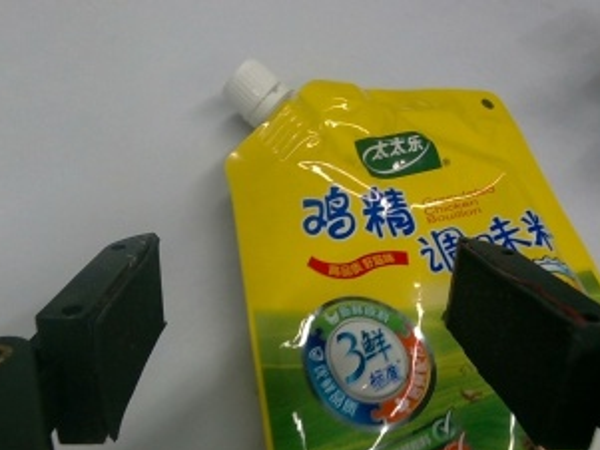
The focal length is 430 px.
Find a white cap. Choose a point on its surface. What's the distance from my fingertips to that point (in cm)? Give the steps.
Where the fingertips would meet: pixel (300, 267), depth: about 11.4 cm
White cap: pixel (256, 90), depth: about 16.8 cm
Ahead = object depth - fingertip depth = 16.8 - 11.4 = 5.4 cm
Right of the fingertips: about -1.2 cm
Down from the fingertips: about -6.5 cm
Total distance = sqrt(ahead^2 + right^2 + down^2) = sqrt(5.4^2 + (-1.2)^2 + (-6.5)^2) = 8.5 cm
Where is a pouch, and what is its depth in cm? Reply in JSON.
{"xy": [397, 269], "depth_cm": 15.7}
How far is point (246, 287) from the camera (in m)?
0.139
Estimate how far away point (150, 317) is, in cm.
9.1
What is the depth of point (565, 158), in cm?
21.8
